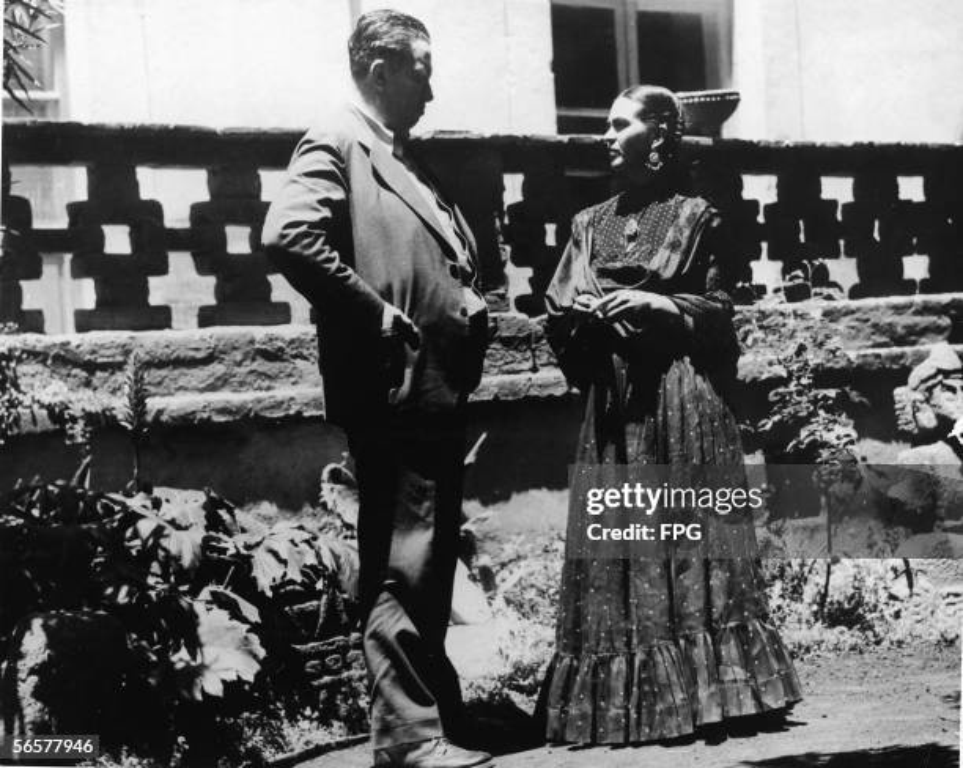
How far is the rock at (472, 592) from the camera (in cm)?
439.8
